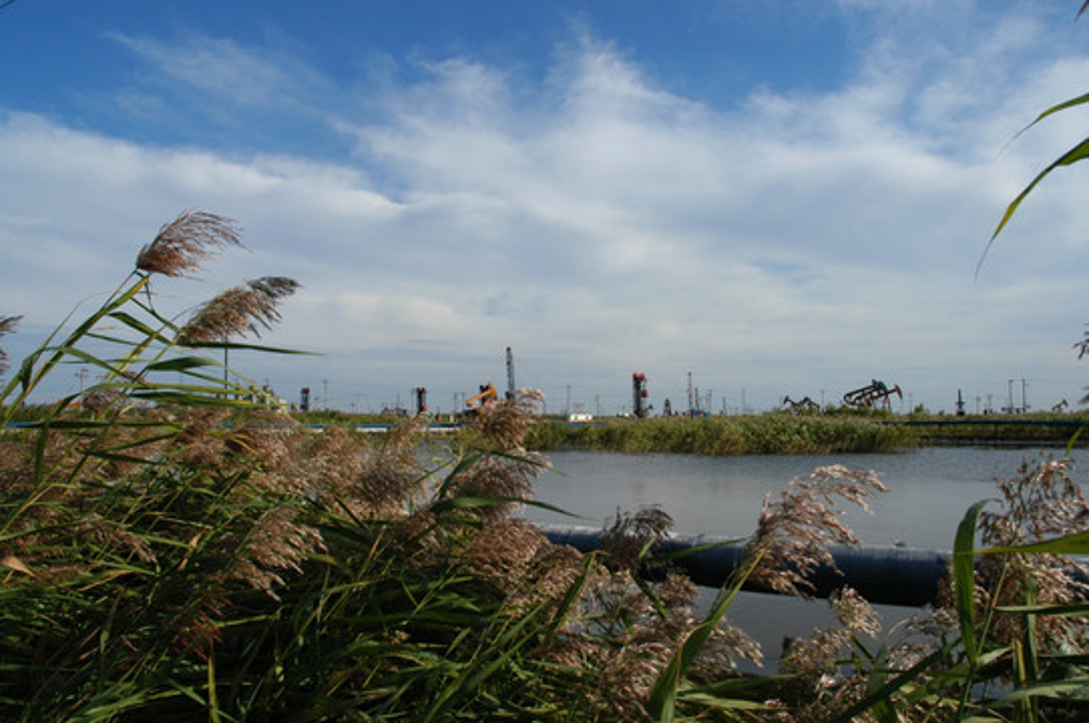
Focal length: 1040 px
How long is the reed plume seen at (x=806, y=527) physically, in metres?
0.27
